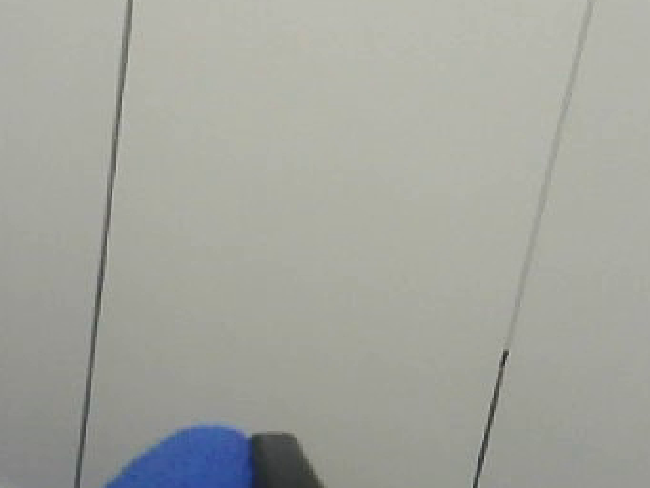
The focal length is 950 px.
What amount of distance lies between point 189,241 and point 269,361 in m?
0.14

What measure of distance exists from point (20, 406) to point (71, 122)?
12.49 inches

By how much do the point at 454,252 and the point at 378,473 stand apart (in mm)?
229

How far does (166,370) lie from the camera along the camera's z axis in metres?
0.95

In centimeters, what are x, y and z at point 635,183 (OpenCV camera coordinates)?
(25.0, -4.8, 80.6)

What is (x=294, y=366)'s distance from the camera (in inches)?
36.02

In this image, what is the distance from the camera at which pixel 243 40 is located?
860 millimetres

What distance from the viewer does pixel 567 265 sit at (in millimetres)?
833

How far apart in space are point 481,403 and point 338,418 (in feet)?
0.44

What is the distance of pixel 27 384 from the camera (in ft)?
3.26

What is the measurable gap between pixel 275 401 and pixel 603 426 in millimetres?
297

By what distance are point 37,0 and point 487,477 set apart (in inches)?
24.20

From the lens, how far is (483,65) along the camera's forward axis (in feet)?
2.68

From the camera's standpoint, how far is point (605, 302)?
83.1 centimetres

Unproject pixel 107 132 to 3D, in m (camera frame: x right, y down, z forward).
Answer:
(-0.210, -0.108, 0.909)

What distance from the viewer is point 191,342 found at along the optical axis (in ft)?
3.07

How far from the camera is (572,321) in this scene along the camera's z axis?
2.759ft

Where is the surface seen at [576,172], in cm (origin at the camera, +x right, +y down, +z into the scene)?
(20.6, -5.9, 81.5)
